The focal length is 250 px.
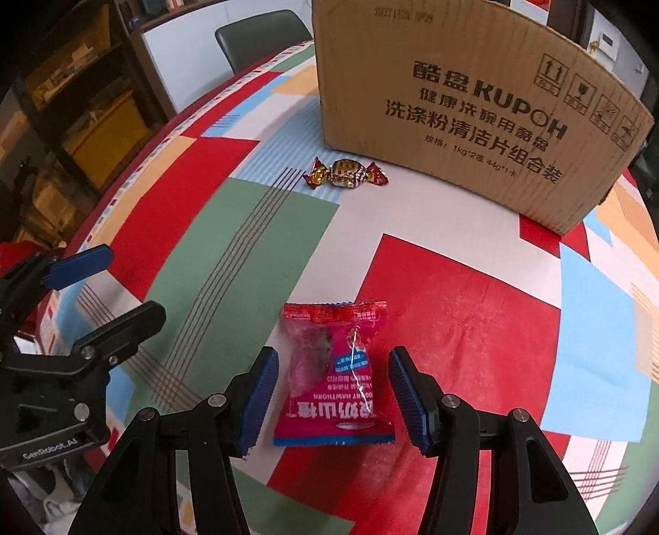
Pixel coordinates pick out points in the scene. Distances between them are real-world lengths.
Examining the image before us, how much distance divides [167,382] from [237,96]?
369mm

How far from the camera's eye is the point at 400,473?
0.11m

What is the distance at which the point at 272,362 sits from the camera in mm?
110

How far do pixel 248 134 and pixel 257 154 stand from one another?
0.05 metres

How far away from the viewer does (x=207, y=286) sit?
0.523ft

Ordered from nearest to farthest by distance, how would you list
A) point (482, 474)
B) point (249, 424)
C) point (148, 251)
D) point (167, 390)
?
point (249, 424)
point (482, 474)
point (167, 390)
point (148, 251)

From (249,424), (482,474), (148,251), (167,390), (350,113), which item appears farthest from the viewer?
(148,251)

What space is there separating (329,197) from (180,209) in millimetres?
134

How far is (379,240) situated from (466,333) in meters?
0.08

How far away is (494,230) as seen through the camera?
16.2 centimetres

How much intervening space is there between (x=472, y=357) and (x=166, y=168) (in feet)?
1.10

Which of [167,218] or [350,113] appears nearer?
[350,113]

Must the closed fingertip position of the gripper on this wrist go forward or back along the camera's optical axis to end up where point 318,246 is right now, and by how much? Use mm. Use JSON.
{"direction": "forward", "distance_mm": 36}

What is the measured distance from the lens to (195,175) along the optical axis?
0.683 ft

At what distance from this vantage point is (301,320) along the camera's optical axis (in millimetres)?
133

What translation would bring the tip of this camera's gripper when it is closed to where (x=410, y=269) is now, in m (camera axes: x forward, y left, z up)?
(0.025, -0.048, 0.046)

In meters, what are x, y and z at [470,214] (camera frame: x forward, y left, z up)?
(0.168, -0.105, 0.053)

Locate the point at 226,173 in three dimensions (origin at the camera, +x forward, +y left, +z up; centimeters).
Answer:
(20.4, 9.8, 10.2)

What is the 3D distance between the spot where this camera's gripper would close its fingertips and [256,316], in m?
0.05

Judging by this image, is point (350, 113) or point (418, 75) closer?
point (418, 75)

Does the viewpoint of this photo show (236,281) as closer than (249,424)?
No

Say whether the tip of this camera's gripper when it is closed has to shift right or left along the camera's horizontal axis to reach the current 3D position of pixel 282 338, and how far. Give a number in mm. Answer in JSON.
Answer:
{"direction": "left", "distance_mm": 30}

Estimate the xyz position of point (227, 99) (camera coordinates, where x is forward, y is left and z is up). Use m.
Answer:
(0.278, 0.155, 0.272)

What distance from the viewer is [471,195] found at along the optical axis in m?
0.18

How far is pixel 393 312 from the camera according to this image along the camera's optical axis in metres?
0.14

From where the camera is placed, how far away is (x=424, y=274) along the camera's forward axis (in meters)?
0.15

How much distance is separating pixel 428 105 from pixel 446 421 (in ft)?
0.56
